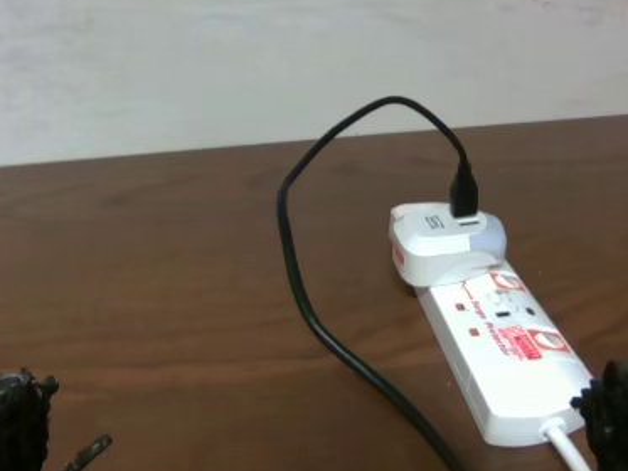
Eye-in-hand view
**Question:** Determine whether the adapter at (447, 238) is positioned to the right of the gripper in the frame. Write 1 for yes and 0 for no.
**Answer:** 1

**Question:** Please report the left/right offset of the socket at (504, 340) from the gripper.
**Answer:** Something like 11.1 centimeters to the right.

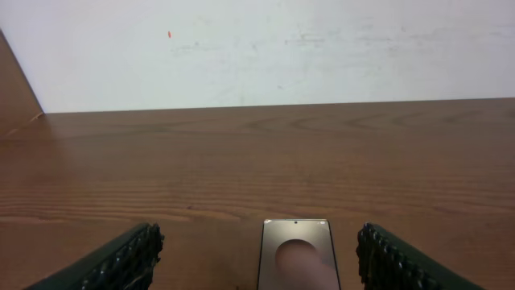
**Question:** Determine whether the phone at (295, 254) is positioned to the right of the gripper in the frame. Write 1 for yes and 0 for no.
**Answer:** 1

